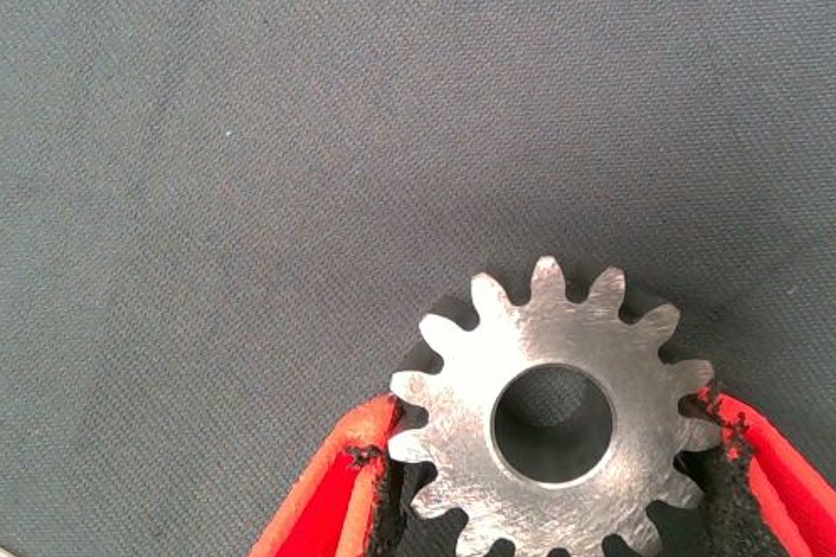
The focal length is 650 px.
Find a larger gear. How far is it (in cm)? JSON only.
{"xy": [571, 514], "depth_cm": 7.9}
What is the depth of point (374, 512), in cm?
7.1
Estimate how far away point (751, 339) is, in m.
0.107
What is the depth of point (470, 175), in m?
0.106
